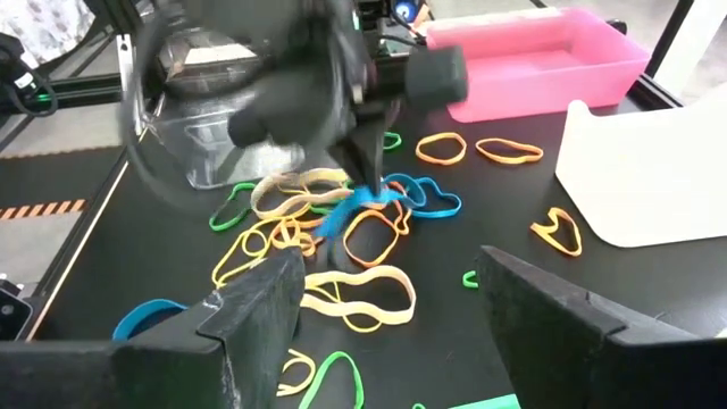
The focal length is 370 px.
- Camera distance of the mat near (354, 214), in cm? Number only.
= 40.0
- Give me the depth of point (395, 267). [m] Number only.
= 0.350
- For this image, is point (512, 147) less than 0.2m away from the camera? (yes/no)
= no
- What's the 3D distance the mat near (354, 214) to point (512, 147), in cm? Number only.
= 21.8
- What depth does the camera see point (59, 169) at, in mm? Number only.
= 2085
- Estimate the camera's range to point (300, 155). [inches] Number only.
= 18.4
